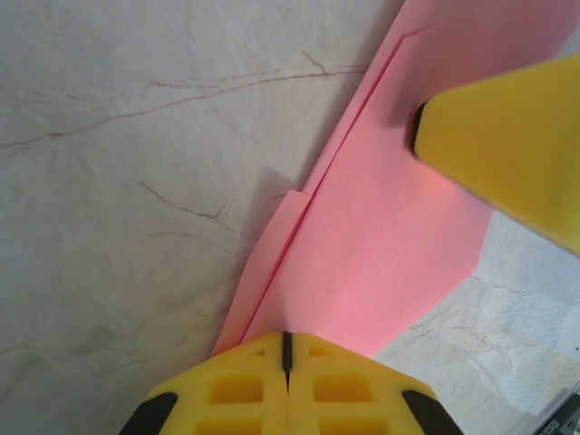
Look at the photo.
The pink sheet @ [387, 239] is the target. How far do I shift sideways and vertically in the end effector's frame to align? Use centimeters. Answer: right by 3 cm, up by 2 cm
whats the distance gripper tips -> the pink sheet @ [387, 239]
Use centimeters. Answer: about 4 cm
